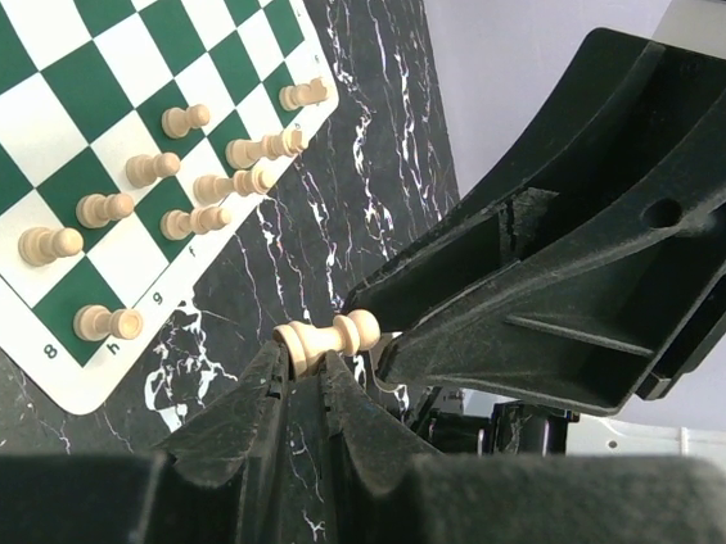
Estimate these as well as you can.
what is distance of the spot at pixel (50, 21) to the camera
Answer in inches.

9.4

What's the distance from my viewpoint to the spot at pixel (46, 273)? Answer in inches.

9.1

From the camera's viewpoint, is the spot at pixel (248, 402) closer in than the spot at pixel (224, 136)?

Yes

How far away does the spot at pixel (688, 320) sit from the point where this was shot? Answer in inches.

6.9

Of the two, the spot at pixel (288, 480) and the spot at pixel (61, 377), which is closest to the camera?

spot at pixel (61, 377)

In three-dimensional space, how far apart are the spot at pixel (688, 320) and the spot at pixel (46, 273)? Answer in inches.

9.6

What's the straight distance from the spot at pixel (224, 136) over to the spot at pixel (50, 21)? Answer in inches.

4.6

